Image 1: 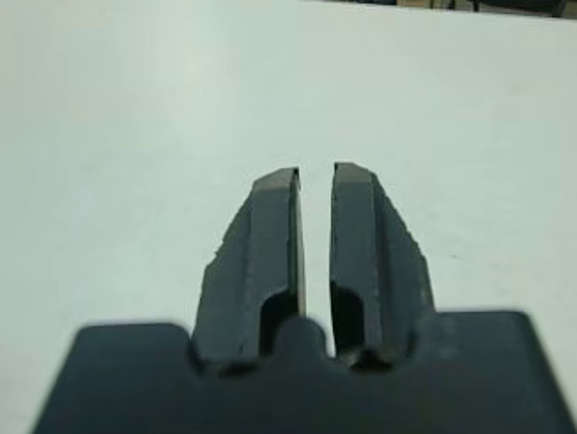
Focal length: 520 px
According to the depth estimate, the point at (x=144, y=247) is 23cm from the camera.
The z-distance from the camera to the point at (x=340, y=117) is 33cm.
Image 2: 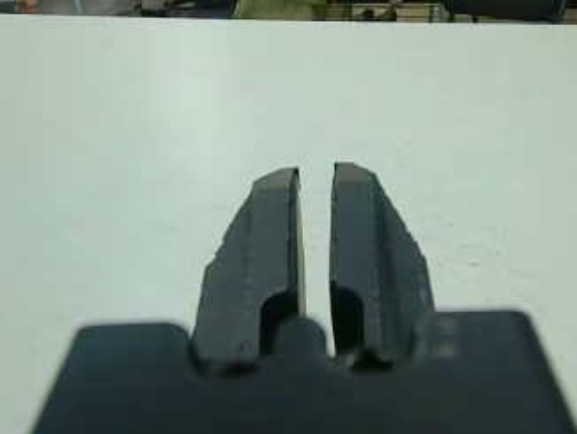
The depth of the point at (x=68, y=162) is 32cm.
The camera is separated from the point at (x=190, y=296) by 21cm.
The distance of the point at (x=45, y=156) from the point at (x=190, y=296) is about 18cm.
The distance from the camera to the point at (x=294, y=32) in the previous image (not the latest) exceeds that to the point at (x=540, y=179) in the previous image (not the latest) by 22cm.
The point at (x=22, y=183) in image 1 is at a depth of 27cm.
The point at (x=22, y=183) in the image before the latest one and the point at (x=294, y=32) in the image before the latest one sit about 29cm from each other.
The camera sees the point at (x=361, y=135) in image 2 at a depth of 32cm.
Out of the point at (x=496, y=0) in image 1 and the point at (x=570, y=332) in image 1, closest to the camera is the point at (x=570, y=332) in image 1.
